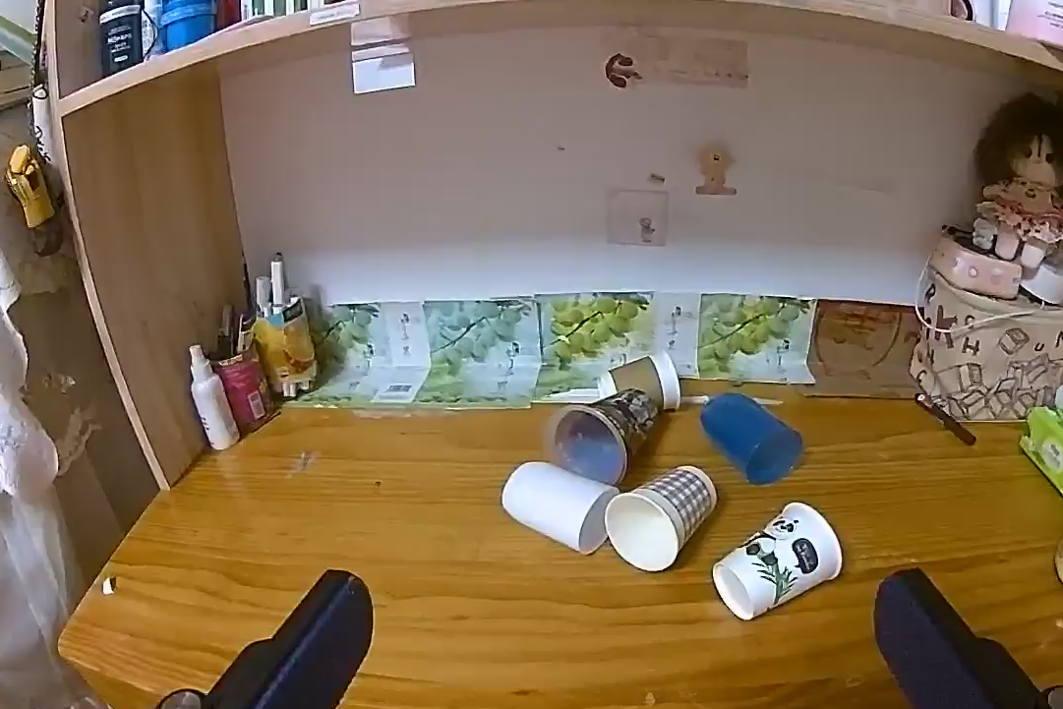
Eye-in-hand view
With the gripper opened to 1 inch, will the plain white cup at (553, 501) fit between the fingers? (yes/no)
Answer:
No.
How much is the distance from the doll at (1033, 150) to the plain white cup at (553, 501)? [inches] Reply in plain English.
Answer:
Estimated: 26.4 inches.
